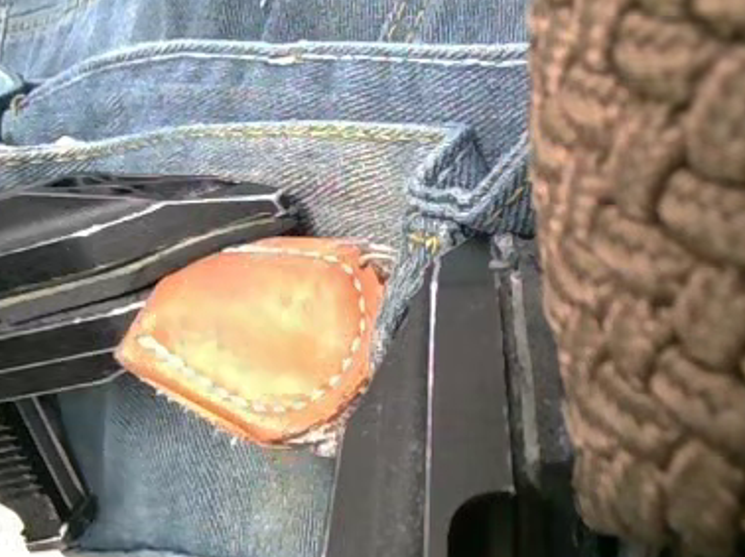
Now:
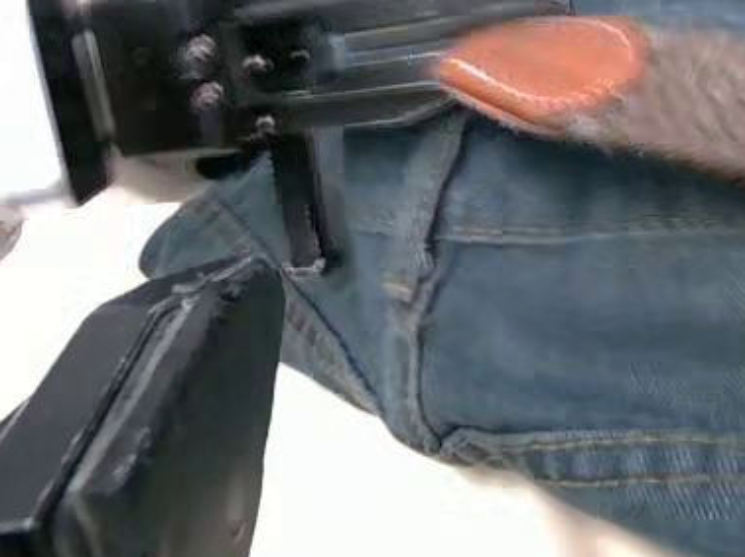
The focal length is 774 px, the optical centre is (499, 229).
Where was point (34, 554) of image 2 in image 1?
on the gripper
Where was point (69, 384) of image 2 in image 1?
on the gripper
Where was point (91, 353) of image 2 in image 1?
on the gripper
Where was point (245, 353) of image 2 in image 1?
on the gripper
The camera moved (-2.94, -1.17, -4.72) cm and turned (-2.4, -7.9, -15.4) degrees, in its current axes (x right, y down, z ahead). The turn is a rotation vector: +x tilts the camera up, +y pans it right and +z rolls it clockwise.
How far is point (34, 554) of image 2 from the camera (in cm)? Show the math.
Same point in image 1: it moves with the camera, so can't triangulate
Estimated depth ~ 5.3 cm
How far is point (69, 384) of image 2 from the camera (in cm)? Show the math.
Same point in image 1: it moves with the camera, so can't triangulate
Estimated depth ~ 6.4 cm
